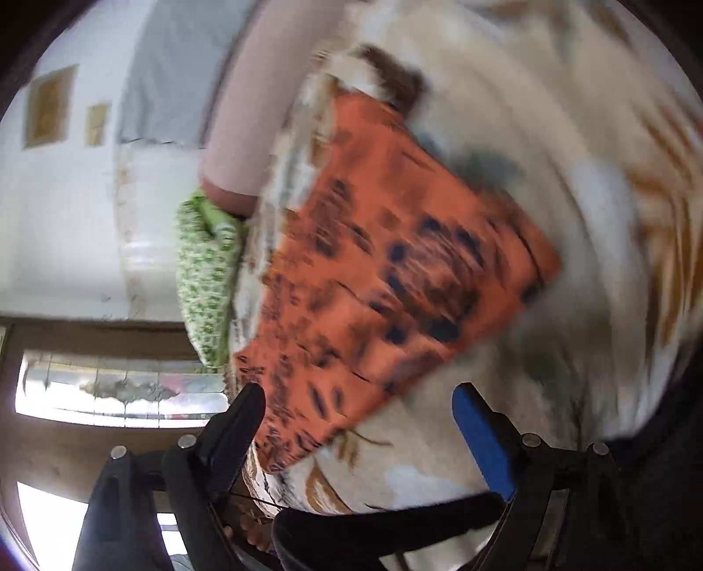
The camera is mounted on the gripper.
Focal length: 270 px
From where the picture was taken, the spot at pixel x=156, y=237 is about 92.7cm away.
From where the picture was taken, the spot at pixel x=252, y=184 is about 63.9cm away.
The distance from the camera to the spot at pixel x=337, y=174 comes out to 20.8cm.
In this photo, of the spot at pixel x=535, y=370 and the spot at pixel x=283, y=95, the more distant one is the spot at pixel x=283, y=95.
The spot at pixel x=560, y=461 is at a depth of 5.4cm.
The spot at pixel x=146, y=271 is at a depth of 103.2cm.
